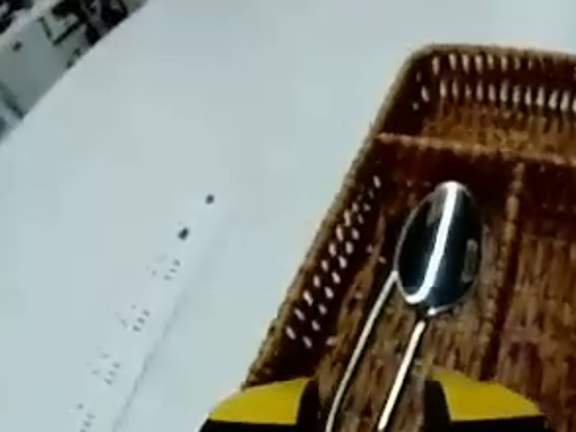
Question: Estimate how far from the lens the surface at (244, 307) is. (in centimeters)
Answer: 23.9 centimeters

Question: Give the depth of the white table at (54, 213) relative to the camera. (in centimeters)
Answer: 38.8 centimeters

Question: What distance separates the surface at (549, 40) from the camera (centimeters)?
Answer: 29.3 centimeters

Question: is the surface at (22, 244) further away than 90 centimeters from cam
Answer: No

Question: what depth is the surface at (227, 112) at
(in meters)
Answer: 0.374 meters

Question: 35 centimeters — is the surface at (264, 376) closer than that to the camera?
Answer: Yes

